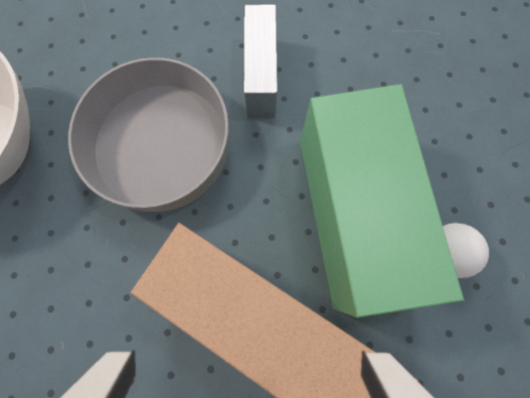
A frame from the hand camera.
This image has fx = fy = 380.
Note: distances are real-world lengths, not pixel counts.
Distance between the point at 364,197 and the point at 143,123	0.22m
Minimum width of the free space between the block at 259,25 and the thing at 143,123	0.02m
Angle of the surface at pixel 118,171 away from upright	90 deg
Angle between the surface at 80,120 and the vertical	2 deg
